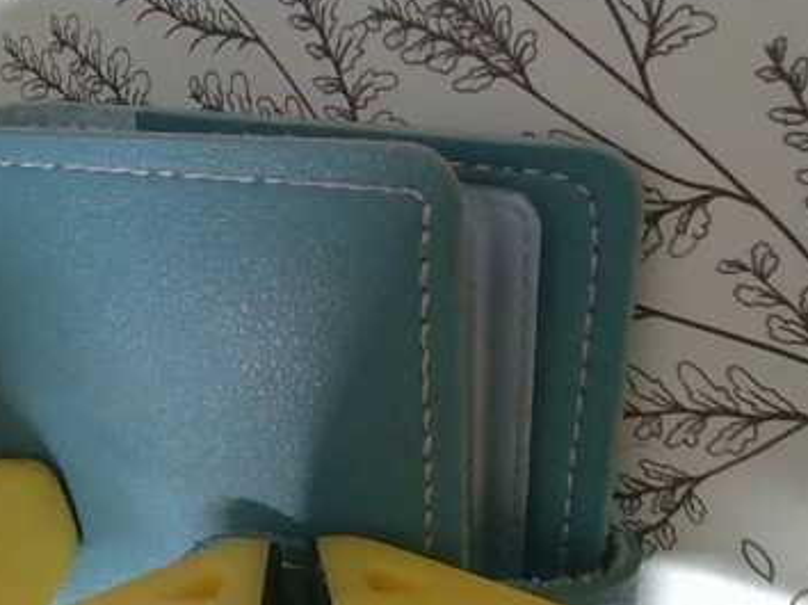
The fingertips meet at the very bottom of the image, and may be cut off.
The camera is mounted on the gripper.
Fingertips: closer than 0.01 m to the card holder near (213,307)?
No.
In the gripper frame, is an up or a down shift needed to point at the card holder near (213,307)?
Up.
